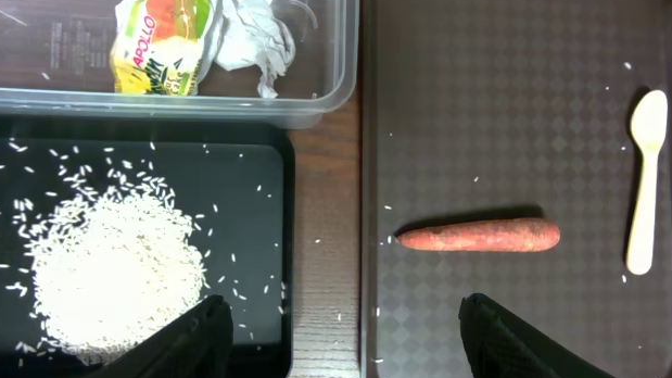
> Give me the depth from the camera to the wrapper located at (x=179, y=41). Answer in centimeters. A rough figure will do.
22
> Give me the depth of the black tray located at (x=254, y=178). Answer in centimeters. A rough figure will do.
28
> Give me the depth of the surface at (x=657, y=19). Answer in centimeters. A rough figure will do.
31
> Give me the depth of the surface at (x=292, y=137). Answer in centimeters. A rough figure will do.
28
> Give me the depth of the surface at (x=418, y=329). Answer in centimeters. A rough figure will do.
29
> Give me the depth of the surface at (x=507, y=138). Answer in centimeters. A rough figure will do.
30
